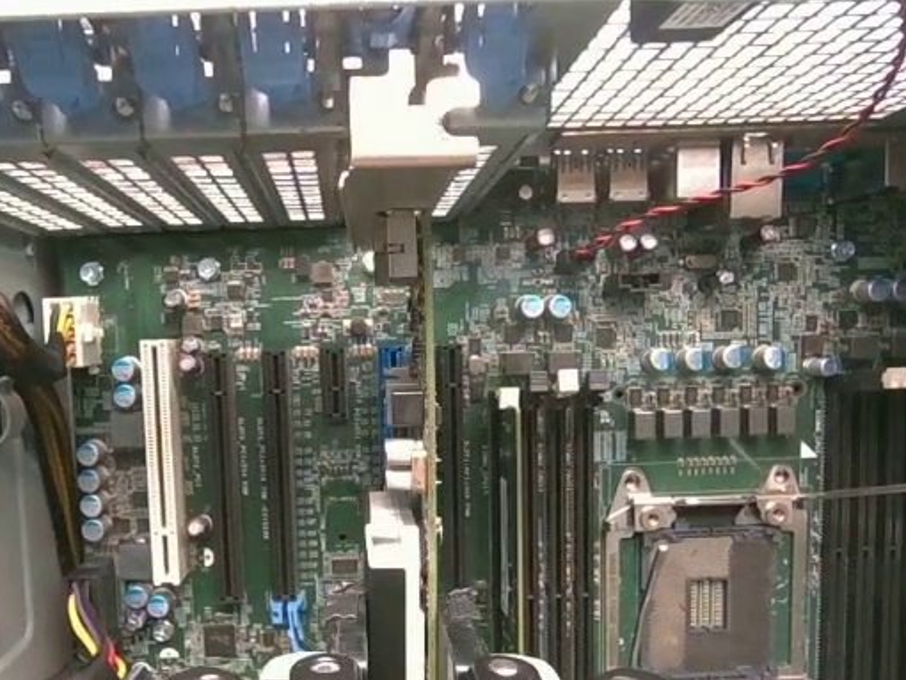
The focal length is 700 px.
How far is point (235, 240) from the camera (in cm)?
25.1
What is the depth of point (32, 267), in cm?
24.4
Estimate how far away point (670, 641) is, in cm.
26.2
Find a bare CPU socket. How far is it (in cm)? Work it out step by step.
Location: (706, 581)
Edges: (604, 573), (805, 573)
Span in pixels = 805 - 604 = 201 px
True span ≈ 7.7 cm
Depth = focal length × true span / span in pixels = 700 × 7.7 / 201 = 26.8 cm
